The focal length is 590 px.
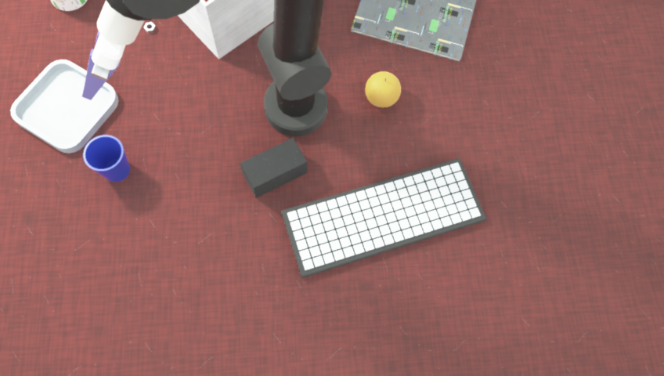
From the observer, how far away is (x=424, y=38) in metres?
1.235

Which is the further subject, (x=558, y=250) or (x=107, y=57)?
(x=558, y=250)

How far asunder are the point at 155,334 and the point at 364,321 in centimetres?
36.0

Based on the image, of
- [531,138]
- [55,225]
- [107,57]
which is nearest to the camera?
[107,57]

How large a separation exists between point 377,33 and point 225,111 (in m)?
0.356

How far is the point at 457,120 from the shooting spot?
1.182 meters

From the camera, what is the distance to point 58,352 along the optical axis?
3.277 ft

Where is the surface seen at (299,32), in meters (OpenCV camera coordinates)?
(-0.049, -0.232, 0.885)

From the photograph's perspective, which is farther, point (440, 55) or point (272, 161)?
point (440, 55)

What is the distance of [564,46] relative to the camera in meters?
1.253

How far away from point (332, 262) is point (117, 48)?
51.6cm

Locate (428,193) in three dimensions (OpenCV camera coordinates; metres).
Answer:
(0.181, 0.009, 1.107)

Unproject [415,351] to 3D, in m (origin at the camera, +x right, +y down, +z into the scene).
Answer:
(0.144, 0.281, 1.021)

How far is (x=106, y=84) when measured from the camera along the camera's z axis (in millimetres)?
1157

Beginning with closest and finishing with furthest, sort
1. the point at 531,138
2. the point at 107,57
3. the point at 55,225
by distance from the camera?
the point at 107,57 < the point at 55,225 < the point at 531,138

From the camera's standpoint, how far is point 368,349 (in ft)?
3.344

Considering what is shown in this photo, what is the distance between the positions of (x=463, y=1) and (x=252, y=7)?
45.4 centimetres

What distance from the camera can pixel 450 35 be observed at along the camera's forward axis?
124.1 cm

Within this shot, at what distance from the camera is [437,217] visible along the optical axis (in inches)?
42.93

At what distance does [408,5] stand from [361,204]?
465mm

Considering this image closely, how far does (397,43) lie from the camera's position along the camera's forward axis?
1.238 meters

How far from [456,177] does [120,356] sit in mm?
676

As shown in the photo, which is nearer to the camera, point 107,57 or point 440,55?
point 107,57
